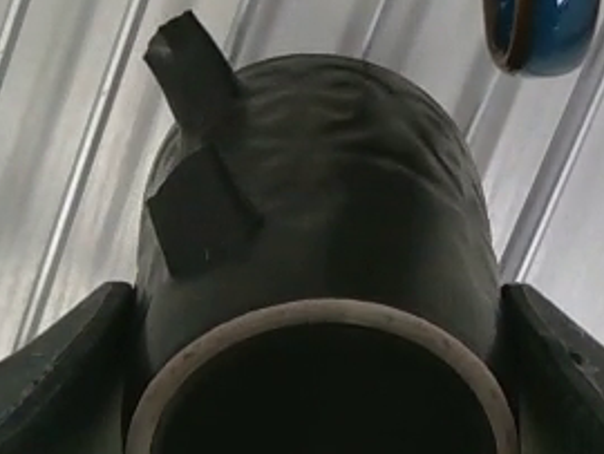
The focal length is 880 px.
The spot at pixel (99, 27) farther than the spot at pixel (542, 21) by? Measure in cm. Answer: 8.2
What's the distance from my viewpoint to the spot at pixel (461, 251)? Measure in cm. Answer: 12.4
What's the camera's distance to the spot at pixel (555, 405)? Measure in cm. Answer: 10.0
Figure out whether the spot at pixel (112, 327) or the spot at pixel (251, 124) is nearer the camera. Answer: spot at pixel (112, 327)
